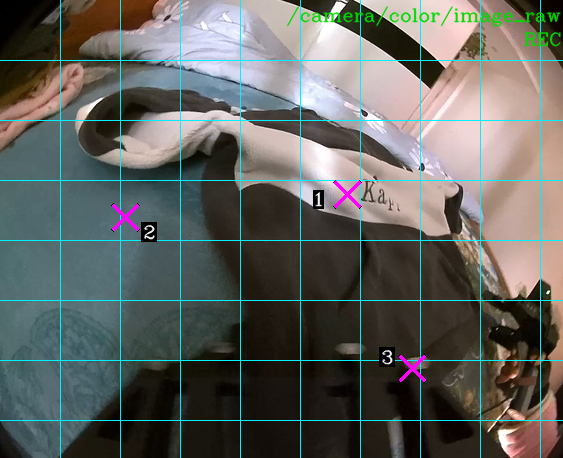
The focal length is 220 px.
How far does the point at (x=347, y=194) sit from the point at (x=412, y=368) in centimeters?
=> 18 centimetres
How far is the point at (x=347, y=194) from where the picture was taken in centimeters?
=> 21 centimetres
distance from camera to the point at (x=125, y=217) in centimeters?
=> 14 centimetres
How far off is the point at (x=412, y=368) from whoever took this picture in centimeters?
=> 6 centimetres
